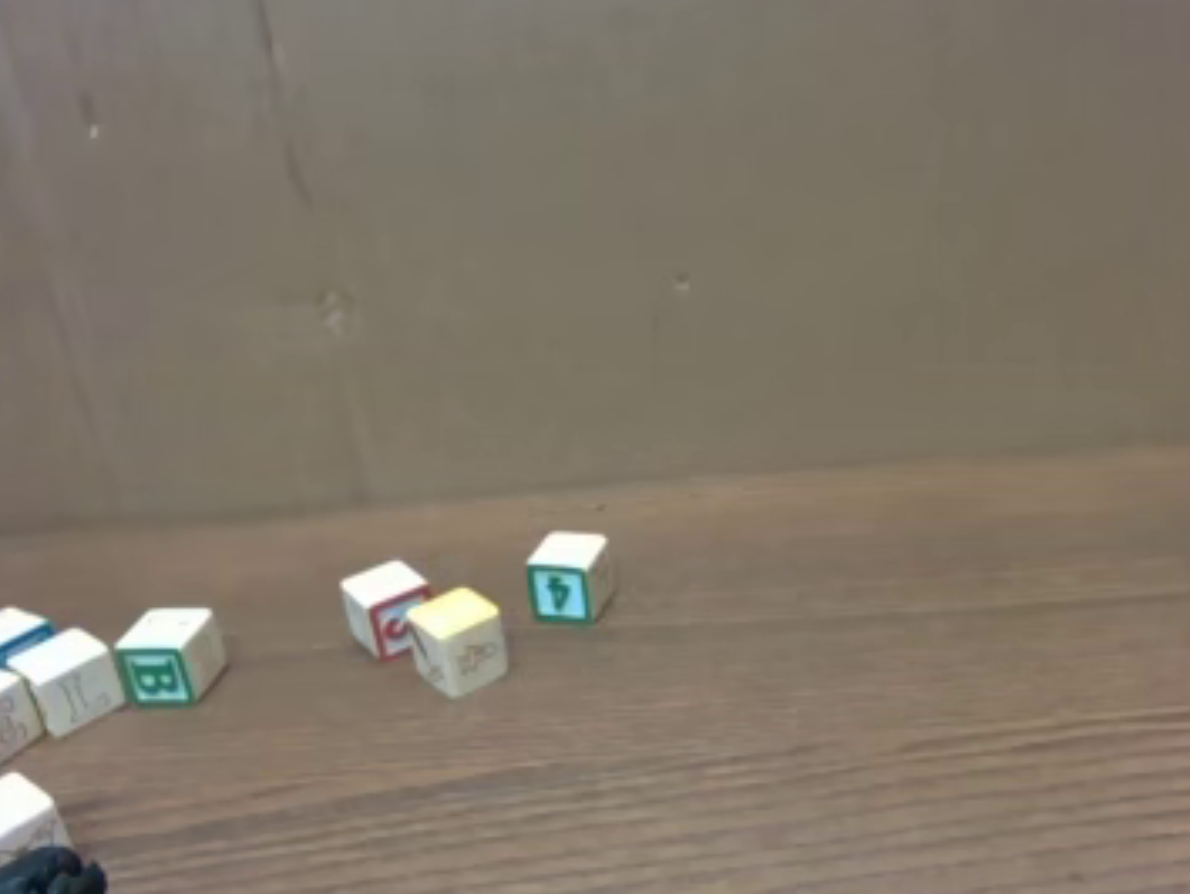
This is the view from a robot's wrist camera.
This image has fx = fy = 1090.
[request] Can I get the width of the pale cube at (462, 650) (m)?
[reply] 0.038
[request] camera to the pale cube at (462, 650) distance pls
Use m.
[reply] 0.450
